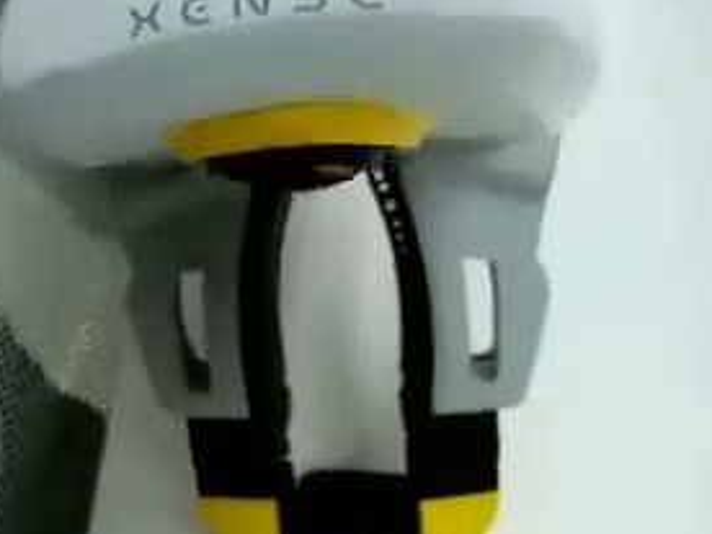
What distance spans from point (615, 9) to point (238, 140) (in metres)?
0.380

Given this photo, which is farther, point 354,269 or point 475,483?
point 354,269

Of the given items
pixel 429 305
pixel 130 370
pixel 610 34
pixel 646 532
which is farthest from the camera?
pixel 610 34

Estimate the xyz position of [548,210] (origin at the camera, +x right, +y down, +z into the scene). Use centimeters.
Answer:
(8.2, -2.8, 22.8)

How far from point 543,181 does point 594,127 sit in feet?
0.597

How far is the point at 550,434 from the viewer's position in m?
0.177

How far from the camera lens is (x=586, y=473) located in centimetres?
16.9

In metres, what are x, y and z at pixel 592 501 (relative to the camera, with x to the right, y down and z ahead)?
(0.083, 0.077, 0.164)

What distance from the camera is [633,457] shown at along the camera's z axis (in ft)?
0.562

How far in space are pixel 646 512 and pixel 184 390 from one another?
0.526 feet

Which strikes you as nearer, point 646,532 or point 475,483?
point 475,483

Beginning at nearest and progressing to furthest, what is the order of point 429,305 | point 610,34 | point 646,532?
point 429,305
point 646,532
point 610,34

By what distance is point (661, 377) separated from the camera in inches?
7.38

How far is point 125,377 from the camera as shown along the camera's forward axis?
192 millimetres

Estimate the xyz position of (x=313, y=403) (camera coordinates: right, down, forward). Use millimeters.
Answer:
(-15, 47, 185)

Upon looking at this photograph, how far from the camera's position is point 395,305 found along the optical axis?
20.4 cm

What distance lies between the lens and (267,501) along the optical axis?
0.127m

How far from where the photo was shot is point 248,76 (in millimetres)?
45

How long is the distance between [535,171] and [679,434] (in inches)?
5.38

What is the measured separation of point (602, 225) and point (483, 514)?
0.149 m

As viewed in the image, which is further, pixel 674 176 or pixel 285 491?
pixel 674 176

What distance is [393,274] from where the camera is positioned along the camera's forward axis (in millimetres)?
211

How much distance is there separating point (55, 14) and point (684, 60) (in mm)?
376
